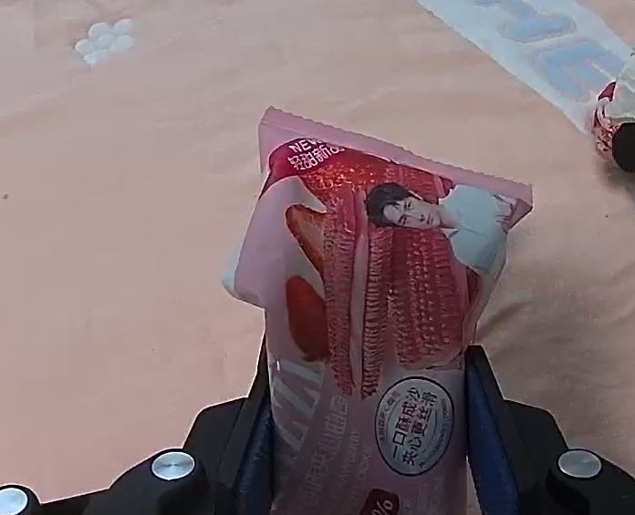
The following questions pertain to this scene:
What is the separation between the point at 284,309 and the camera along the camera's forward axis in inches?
4.08

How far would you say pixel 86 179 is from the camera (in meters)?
0.24

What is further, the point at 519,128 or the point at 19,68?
the point at 19,68

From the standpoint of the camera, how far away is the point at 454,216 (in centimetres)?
12.6

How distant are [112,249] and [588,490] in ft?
0.64

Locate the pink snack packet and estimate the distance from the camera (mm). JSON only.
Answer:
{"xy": [372, 357], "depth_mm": 104}

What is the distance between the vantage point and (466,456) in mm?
105

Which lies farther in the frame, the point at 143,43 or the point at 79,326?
the point at 143,43

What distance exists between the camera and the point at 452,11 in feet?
0.96

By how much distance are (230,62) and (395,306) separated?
0.21 metres

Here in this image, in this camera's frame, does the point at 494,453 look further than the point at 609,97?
No

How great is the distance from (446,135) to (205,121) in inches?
4.34

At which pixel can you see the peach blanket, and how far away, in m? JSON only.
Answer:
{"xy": [7, 193], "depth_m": 0.240}

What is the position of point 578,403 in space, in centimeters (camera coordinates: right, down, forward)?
(8.4, 4.9, 16.6)

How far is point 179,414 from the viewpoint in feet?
0.58

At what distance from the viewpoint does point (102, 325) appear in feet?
0.65

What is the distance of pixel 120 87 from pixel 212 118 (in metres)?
0.06

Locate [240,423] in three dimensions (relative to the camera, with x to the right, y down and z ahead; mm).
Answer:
(-14, 29, 94)

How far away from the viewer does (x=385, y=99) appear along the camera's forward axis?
251 mm
